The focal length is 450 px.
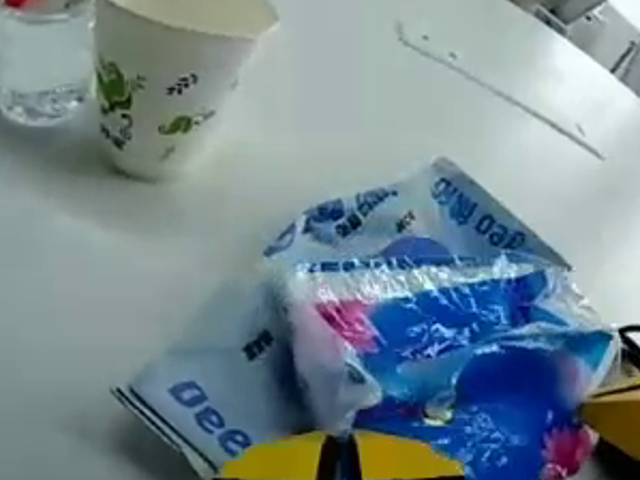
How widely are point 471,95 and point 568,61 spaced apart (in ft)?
1.704

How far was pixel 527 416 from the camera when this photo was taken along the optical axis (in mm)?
157

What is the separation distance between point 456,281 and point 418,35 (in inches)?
13.63

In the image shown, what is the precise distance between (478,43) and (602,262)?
0.334 metres

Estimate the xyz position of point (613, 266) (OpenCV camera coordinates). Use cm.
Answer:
(23.9, 2.3, 31.2)

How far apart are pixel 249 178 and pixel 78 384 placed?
12.4 centimetres

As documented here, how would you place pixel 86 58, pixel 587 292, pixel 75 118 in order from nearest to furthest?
1. pixel 86 58
2. pixel 75 118
3. pixel 587 292

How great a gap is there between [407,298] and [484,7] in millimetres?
717

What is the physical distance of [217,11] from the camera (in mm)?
171

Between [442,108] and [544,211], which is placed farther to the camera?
[442,108]

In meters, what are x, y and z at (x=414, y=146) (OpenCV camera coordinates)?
(0.062, -0.062, 0.289)

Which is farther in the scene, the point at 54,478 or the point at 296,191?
the point at 296,191

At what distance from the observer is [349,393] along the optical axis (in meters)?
0.120

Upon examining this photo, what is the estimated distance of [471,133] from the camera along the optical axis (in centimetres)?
33.7

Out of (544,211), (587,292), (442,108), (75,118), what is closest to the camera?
(75,118)

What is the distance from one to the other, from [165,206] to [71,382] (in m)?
0.086

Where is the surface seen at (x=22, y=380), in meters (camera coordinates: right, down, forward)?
(-0.100, 0.047, 0.121)

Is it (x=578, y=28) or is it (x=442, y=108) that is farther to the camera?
(x=578, y=28)

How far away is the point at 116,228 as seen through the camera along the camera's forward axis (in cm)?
17.1

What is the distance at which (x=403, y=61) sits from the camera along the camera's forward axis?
371 millimetres

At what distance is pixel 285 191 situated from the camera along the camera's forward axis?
8.64 inches

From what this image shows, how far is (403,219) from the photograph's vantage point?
22.3 cm

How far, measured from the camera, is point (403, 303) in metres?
0.164
